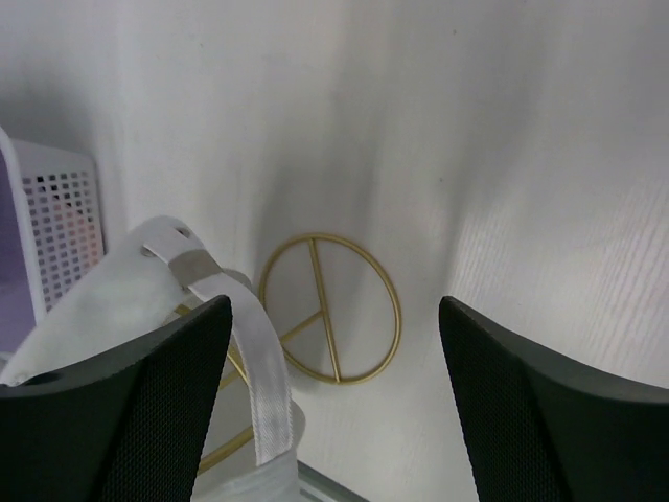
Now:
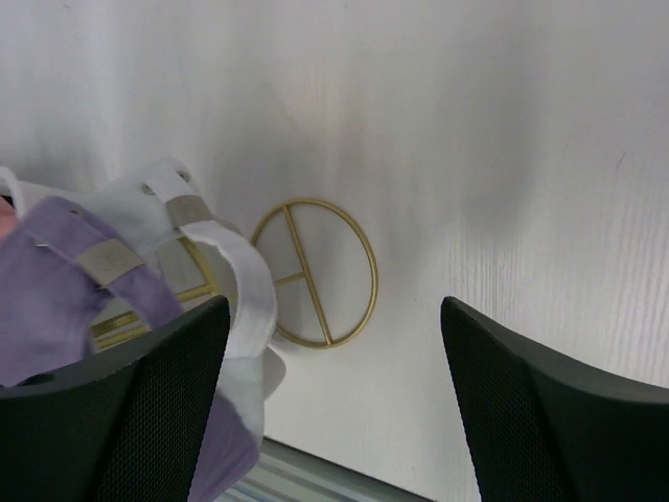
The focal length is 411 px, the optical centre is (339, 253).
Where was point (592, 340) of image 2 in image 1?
hidden
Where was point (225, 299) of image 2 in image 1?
on the gripper
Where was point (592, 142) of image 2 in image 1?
out of view
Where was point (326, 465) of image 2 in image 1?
[326, 481]
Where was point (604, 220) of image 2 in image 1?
out of view
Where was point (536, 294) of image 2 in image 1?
hidden
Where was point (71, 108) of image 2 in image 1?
[69, 44]
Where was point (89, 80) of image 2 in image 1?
[95, 16]
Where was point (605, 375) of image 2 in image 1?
on the gripper
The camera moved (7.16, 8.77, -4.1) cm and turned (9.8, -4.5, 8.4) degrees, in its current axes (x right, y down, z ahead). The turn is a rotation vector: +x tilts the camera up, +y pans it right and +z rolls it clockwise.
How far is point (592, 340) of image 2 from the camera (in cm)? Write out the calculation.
Same point in image 1: hidden, so can't triangulate
Estimated depth ~ 28.4 cm
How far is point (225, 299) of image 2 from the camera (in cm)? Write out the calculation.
Same point in image 1: it moves with the camera, so can't triangulate
Estimated depth ~ 14.4 cm
